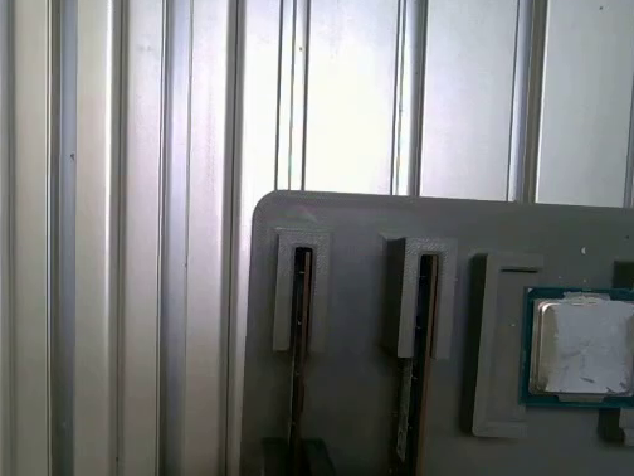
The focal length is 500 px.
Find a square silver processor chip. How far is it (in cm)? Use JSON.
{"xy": [585, 333], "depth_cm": 15.0}
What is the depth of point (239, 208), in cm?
17.0
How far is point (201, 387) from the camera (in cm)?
17.5
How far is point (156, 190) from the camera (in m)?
0.171
